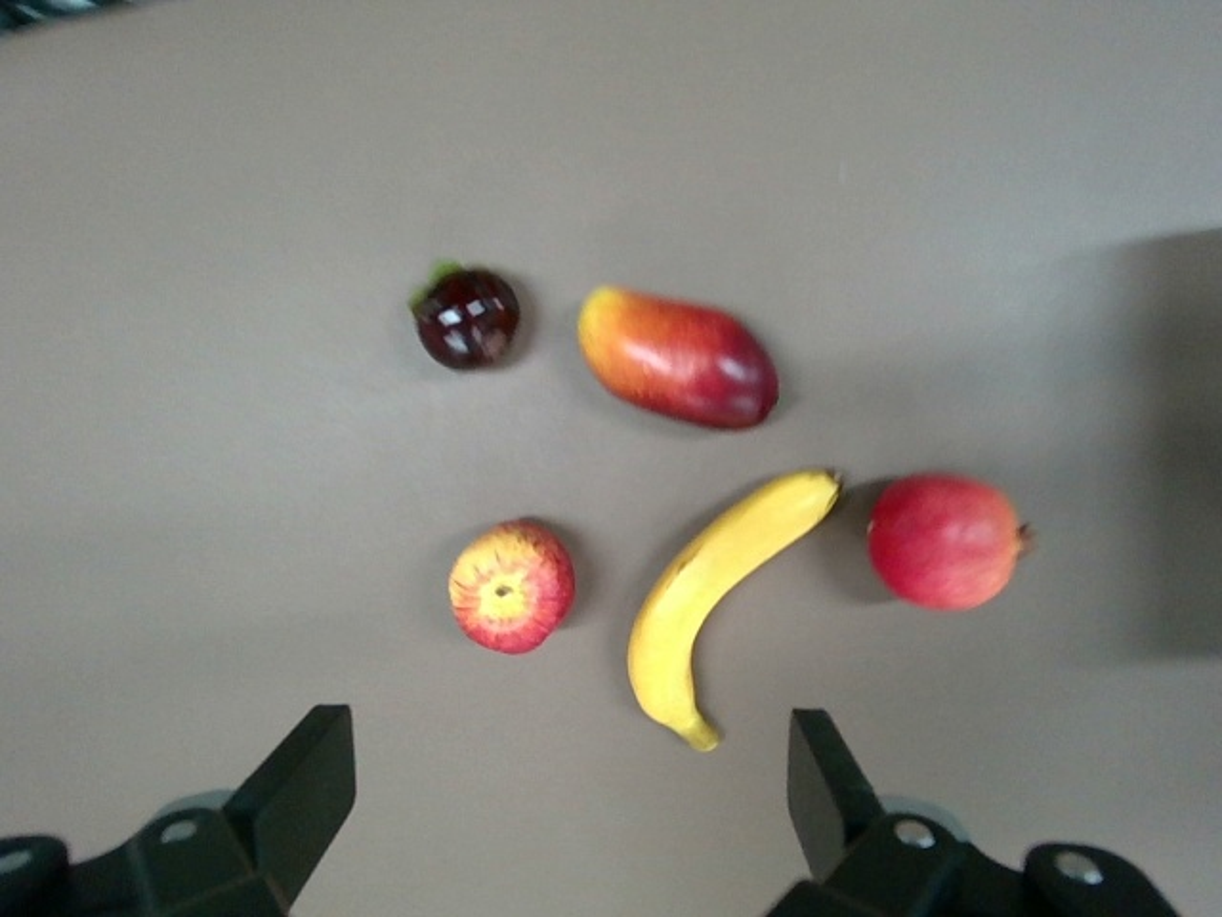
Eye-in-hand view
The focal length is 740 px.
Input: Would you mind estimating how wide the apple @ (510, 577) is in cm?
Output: approximately 7.5 cm
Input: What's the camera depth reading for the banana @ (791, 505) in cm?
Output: approximately 42.4 cm
